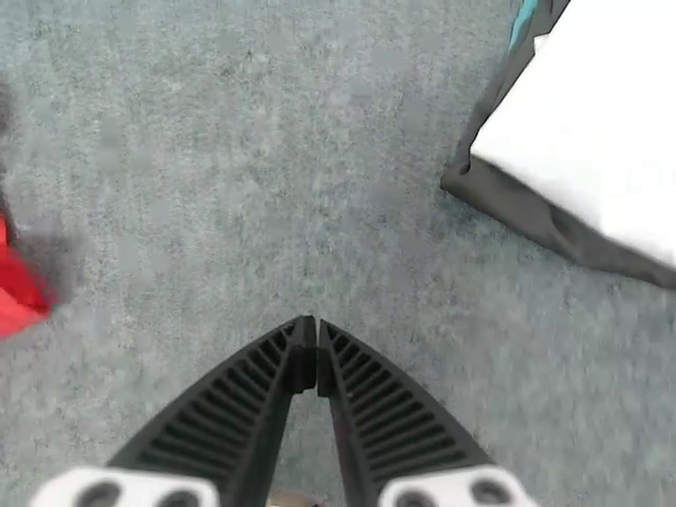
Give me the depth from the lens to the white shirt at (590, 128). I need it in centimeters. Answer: 25 cm.
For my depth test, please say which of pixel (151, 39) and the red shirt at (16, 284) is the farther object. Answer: Pixel (151, 39).
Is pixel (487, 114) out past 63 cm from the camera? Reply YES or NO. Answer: NO.
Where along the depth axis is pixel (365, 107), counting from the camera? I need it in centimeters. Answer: 30 cm.
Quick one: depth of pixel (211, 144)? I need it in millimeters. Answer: 286 mm.
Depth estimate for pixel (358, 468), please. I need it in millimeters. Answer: 84 mm.
